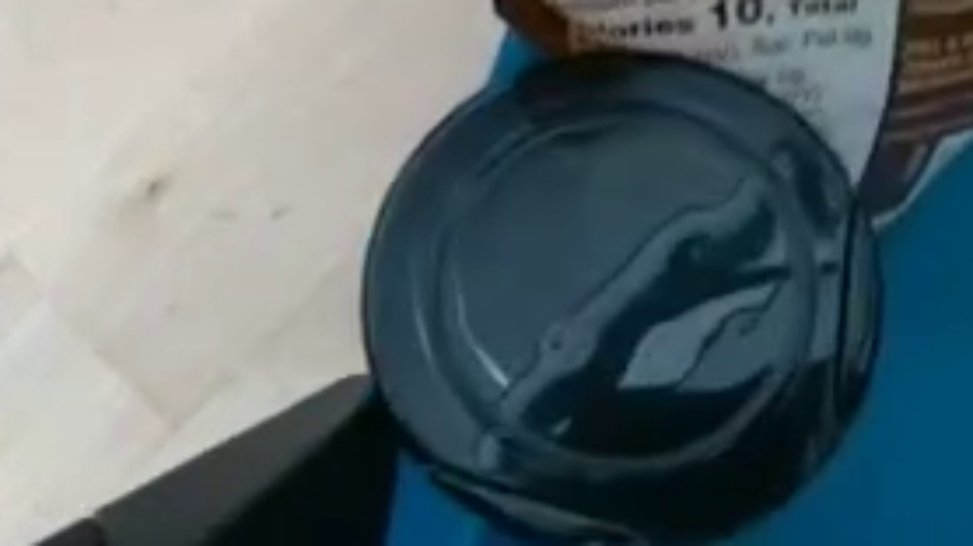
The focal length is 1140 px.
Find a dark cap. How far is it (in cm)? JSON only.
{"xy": [621, 295], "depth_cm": 9.1}
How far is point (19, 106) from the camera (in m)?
0.21
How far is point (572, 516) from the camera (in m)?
0.09
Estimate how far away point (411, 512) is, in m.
0.18
